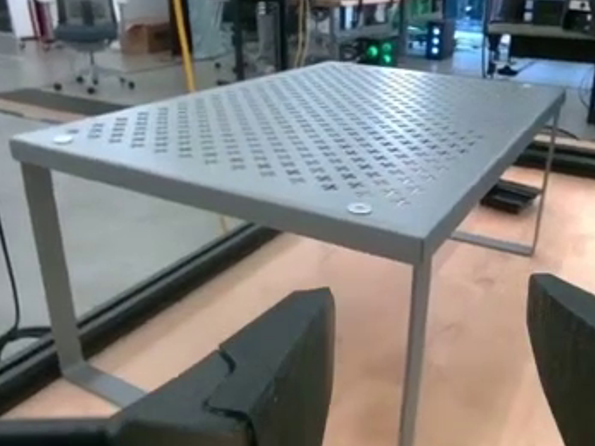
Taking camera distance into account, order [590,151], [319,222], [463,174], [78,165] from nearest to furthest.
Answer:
[319,222] → [463,174] → [78,165] → [590,151]

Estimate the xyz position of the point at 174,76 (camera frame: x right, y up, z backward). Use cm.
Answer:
(-109.8, 133.5, -517.0)

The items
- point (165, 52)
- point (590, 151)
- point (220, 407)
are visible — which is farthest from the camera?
point (165, 52)

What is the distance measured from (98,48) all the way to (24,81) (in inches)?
25.52

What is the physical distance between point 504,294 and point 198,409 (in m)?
0.410

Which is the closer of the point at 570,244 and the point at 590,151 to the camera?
the point at 570,244

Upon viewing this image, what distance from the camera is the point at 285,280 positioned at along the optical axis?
18.23 inches

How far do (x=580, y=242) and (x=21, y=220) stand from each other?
2535 mm

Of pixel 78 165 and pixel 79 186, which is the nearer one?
pixel 78 165

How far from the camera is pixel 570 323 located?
0.082 metres

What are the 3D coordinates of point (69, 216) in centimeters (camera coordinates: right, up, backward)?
(-99.1, 3.1, -260.3)

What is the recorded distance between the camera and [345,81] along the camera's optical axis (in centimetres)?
44.5

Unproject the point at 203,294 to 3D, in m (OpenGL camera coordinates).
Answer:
(-0.071, -0.055, -0.449)

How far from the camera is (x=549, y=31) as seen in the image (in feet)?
3.369

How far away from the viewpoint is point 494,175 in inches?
10.26

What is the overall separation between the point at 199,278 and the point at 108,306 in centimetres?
7.7

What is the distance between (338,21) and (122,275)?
11.531ft

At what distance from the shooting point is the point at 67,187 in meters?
2.910

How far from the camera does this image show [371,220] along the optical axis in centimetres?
20.3

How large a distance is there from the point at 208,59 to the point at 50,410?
5.442 metres

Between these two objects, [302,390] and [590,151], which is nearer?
[302,390]

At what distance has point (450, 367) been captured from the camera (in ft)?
1.163

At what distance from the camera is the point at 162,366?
370mm
